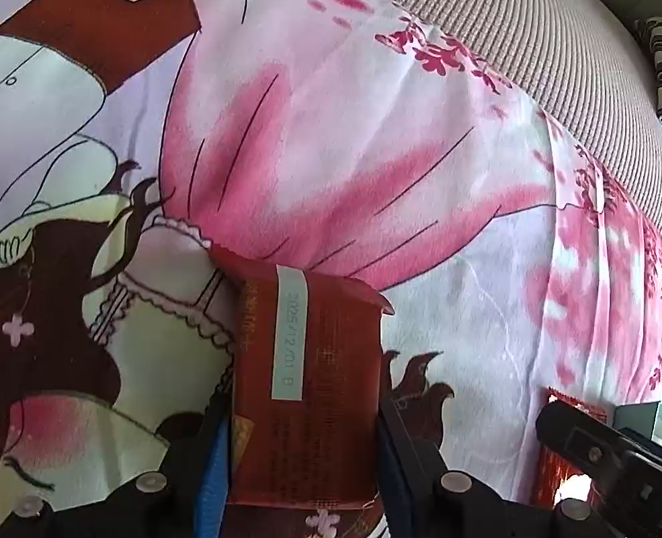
1. Estimate the distance between the camera and the dark red snack packet at (306, 396). Round it. Don't use digits.
Eleven centimetres.
2. How far does point (638, 318) sit from the dark red snack packet at (306, 396)? Round it. Don't use digits.
Twenty-five centimetres.
3. How far away from the viewer does point (331, 534) sit? Round it. Don't use digits.
Twelve centimetres.
4. From this vantage point, how far off is the printed blanket at (367, 161)? Round it. Don't use digits.
Sixteen centimetres.
5. Is point (111, 399) nearer to the camera than point (360, 23), or the other way round?
Point (111, 399).
6. Find the depth of point (638, 318). Round it. Don't use digits.
Twenty-two centimetres.
7. Can you tell how far point (179, 405) is from the camera? Round it. Don't use digits.
Eleven centimetres.
8. What's the distance from my viewpoint to point (203, 260)? Round it. Don't use digits.
Thirteen centimetres.
